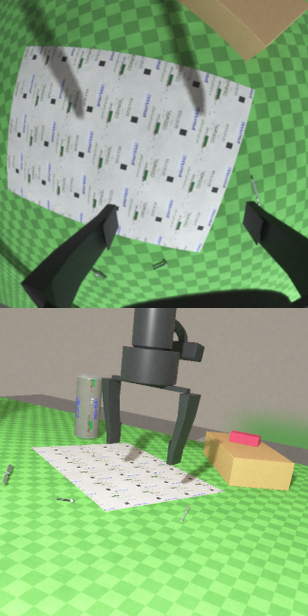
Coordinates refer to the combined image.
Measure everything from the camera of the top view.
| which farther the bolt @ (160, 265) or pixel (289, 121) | The bolt @ (160, 265). |
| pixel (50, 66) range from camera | 18 cm. |
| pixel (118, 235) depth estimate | 22 cm. |
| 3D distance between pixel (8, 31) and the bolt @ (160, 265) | 42 cm. |
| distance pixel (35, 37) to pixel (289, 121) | 34 cm. |
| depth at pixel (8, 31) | 18 cm. |
